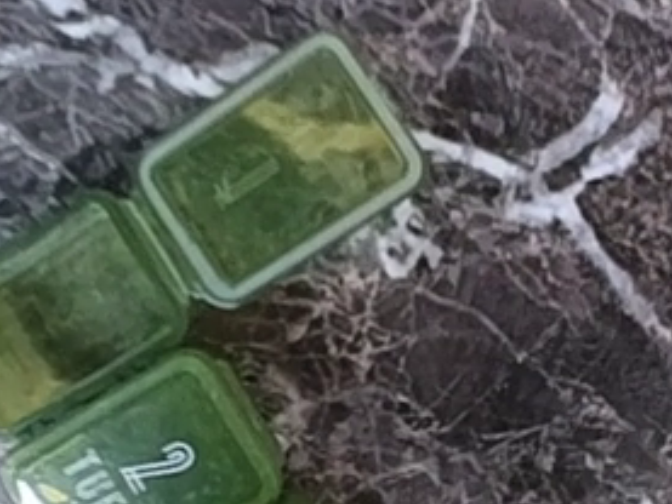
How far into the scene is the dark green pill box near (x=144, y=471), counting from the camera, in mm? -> 122 mm
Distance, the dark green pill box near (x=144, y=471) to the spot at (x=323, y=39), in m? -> 0.071 m
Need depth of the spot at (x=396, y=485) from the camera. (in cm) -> 14.6 cm
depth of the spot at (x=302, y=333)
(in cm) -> 14.7 cm
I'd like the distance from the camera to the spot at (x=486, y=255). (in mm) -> 146 mm
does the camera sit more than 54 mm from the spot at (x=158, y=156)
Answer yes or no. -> yes
